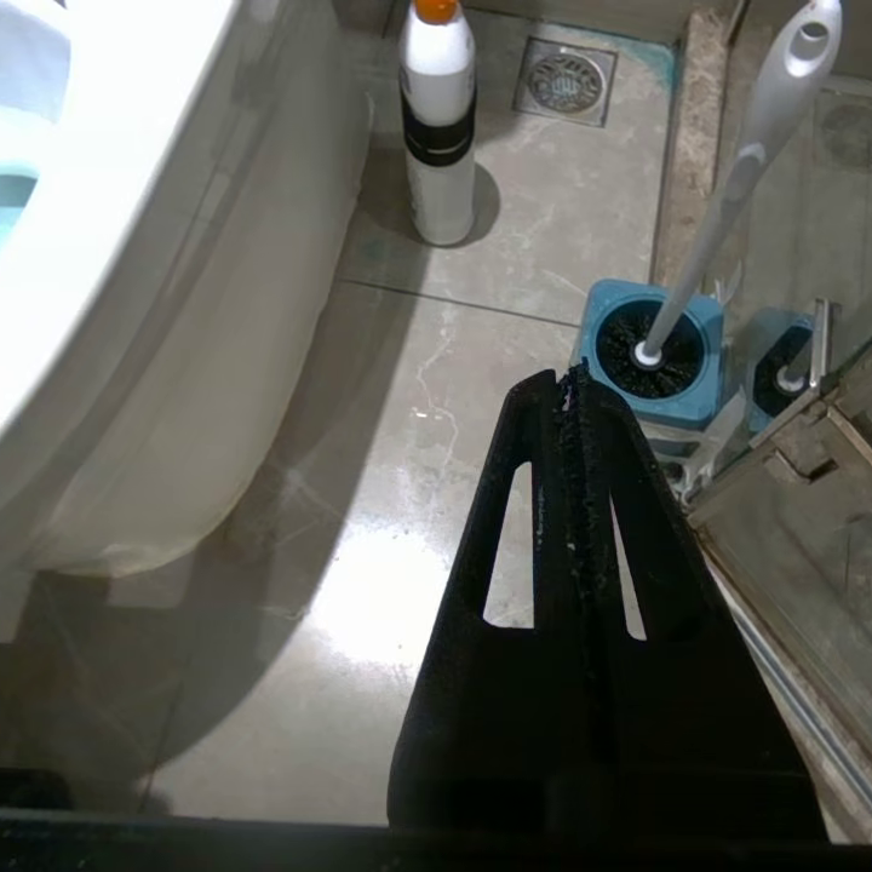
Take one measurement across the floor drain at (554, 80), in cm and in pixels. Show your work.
Real span ≈ 9.3 cm
Edge pixels: (520, 74), (610, 90)
Apparent span = sqrt((610 - 520)^2 + (90 - 74)^2) = 91 px
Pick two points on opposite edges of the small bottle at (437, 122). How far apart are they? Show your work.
Real span ≈ 5.2 cm
Edge pixels: (403, 122), (474, 122)
Apparent span = 474 - 403 = 71 px
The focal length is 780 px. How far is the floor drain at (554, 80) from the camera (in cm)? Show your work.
Distance = focal length * real span / apparent span = 780 * 9.3 / 91 = 79.7 cm
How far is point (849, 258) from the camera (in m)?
0.363
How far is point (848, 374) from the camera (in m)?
0.346
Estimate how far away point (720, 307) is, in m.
0.543
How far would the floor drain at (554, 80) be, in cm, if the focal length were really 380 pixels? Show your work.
Distance = focal length * real span / apparent span = 380 * 9.3 / 91 = 38.8 cm
